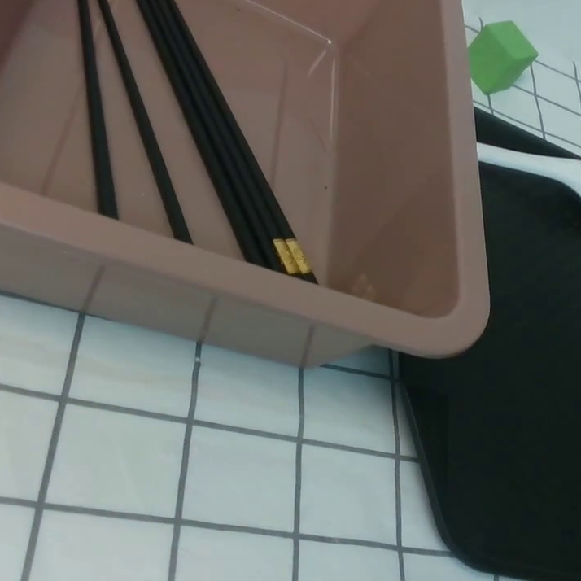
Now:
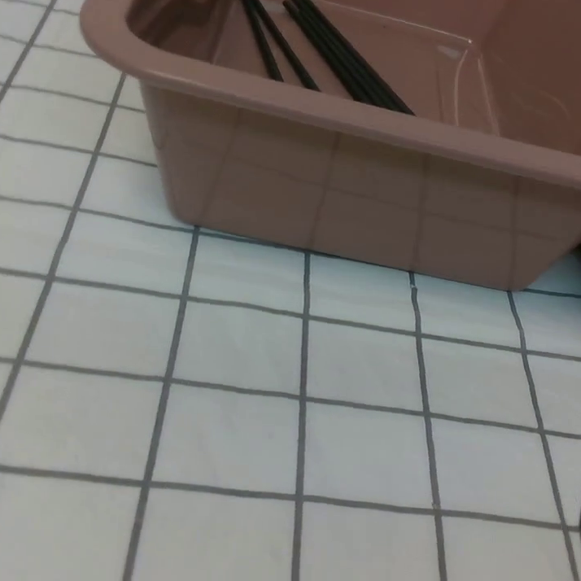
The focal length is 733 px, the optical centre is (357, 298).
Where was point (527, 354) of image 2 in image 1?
[302, 443]
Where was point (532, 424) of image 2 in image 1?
[288, 528]
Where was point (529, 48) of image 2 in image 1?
[379, 82]
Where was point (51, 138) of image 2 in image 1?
out of view
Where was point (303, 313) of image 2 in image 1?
[60, 395]
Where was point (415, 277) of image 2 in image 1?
[202, 349]
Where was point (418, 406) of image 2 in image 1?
[170, 511]
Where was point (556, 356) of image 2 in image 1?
[332, 445]
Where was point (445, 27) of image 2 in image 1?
[305, 23]
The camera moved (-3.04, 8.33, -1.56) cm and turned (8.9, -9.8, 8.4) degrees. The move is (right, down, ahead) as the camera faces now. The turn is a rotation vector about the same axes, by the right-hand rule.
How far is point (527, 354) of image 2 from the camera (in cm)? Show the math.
Same point in image 1: (302, 443)
Lens distortion: small
With the camera's turn undone = (302, 443) rotated by (-8.9, 9.8, -8.4) degrees = (459, 564)
Shift in y = 564 − 354 = 210 px
Pixels from centre = 564 − 298 = 266 px
Depth = (focal length × move down − pixels from centre × move ahead) / shift = (733 × 8.33 − 266 × (-1.56)) / 210 = (6105.89 − (-414.96)) / 210 = 6520.85 / 210 = 31.1 cm
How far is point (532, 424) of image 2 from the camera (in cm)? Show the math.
Same point in image 1: (288, 528)
Lens distortion: small
With the camera's turn undone = (288, 528) rotated by (-8.9, 9.8, -8.4) degrees = (459, 660)
Shift in y = 660 − 424 = 236 px
Pixels from centre = 660 − 298 = 362 px
Depth = (focal length × move down − pixels from centre × move ahead) / shift = (733 × 8.33 − 362 × (-1.56)) / 236 = (6105.89 − (-564.72)) / 236 = 6670.61 / 236 = 28.3 cm
